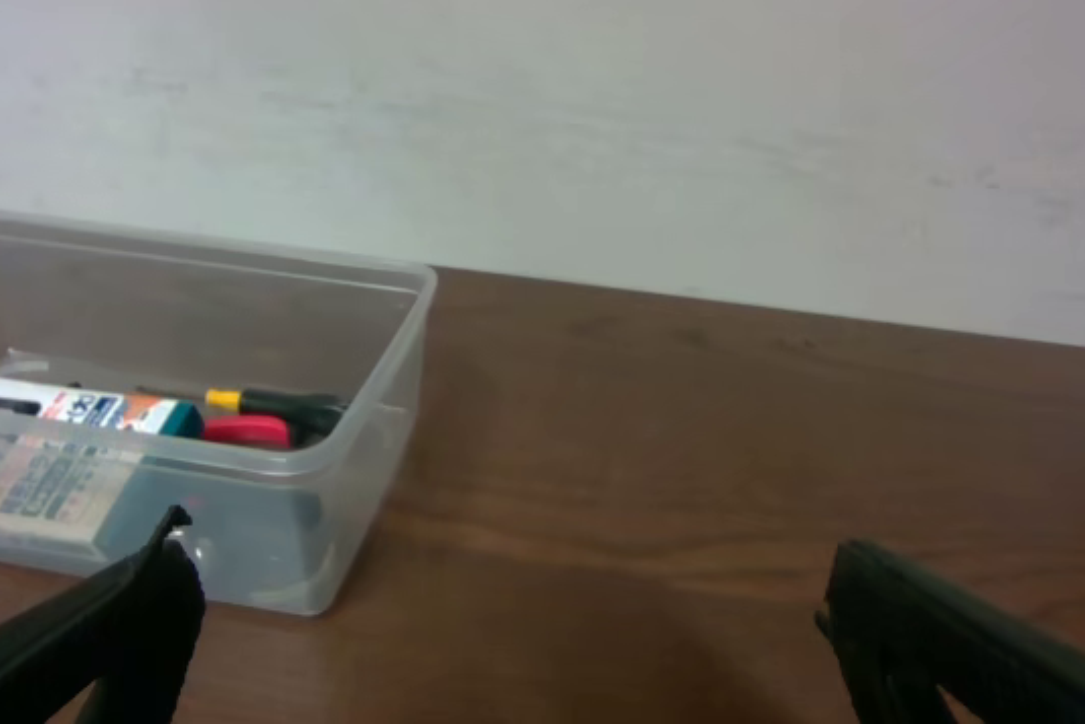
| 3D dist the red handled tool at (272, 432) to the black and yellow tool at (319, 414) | 1.1 inches |
